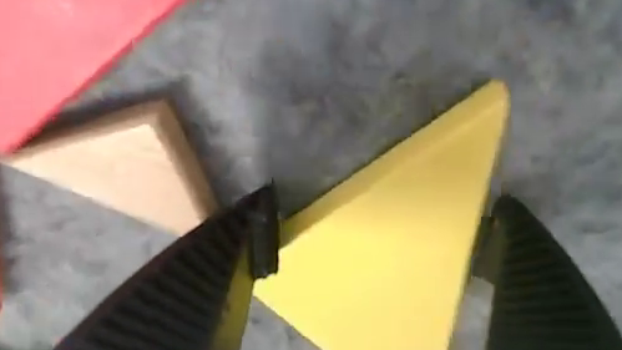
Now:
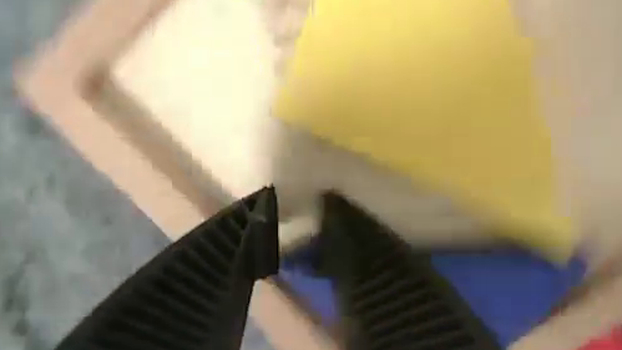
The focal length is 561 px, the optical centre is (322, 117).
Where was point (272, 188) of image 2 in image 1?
on the gripper
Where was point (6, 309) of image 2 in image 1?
out of view
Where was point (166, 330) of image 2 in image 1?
on the gripper
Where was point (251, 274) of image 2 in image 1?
on the gripper
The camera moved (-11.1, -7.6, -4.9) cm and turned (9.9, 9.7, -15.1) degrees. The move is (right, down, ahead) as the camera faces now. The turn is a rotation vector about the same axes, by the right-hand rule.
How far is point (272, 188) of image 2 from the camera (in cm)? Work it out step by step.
Same point in image 1: it moves with the camera, so can't triangulate
Depth by eye ~ 12.4 cm
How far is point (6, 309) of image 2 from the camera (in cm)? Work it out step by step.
Same point in image 1: out of view, so can't triangulate
Depth by eye ~ 14.3 cm
